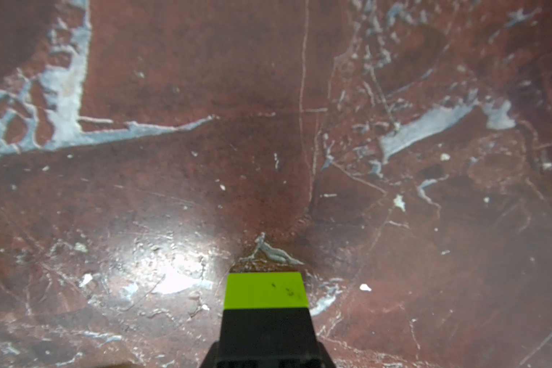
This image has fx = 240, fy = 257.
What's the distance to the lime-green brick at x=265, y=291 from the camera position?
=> 9.7cm.
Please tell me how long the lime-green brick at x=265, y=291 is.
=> 3.2cm.
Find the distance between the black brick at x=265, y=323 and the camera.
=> 8.4cm.
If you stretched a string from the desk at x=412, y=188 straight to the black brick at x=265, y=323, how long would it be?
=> 7.5cm.
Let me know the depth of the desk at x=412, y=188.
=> 9.8cm.
